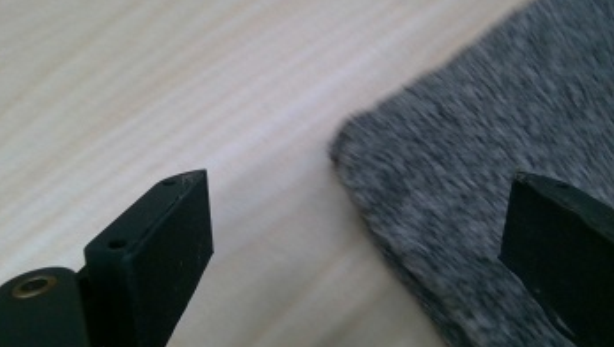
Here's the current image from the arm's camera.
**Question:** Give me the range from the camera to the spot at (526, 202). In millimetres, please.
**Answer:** 81 mm

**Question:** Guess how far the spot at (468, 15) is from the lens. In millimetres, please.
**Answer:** 175 mm

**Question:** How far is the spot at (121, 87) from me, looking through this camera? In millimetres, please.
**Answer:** 161 mm

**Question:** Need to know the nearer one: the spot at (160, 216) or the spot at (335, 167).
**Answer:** the spot at (160, 216)

